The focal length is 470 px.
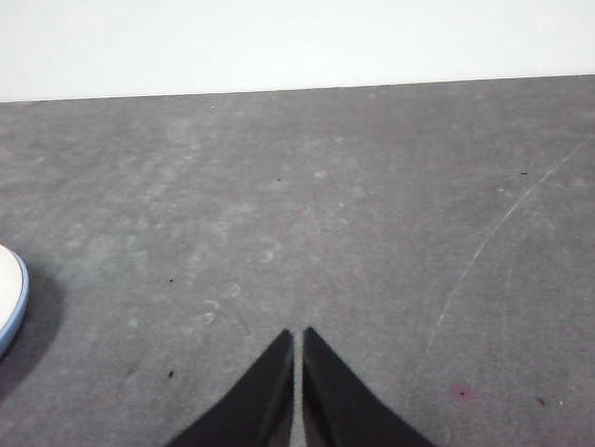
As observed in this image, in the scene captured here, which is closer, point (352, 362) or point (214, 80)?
point (352, 362)

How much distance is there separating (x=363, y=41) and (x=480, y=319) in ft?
1.601

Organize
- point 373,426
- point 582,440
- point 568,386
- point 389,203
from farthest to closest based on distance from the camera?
point 389,203 > point 568,386 > point 582,440 > point 373,426

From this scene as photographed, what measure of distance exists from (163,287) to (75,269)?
80 mm

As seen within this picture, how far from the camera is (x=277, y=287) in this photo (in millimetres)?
324

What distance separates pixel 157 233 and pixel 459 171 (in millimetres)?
283

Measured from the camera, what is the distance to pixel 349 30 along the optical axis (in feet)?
2.151

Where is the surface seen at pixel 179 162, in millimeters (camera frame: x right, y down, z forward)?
(-130, -67, 517)

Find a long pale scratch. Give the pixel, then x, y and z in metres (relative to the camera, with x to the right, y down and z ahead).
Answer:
(512, 210), at (0.175, -0.011, 0.387)

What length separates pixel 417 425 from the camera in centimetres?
22.9

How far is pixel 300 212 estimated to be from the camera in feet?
1.340

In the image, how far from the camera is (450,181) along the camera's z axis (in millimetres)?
436

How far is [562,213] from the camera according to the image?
1.238 feet

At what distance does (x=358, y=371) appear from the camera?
10.20 inches

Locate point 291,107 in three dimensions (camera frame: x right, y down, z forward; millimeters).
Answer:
(-8, -158, 643)

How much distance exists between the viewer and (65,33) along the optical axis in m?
0.693

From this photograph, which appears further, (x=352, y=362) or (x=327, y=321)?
(x=327, y=321)

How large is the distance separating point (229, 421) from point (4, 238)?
41.0cm
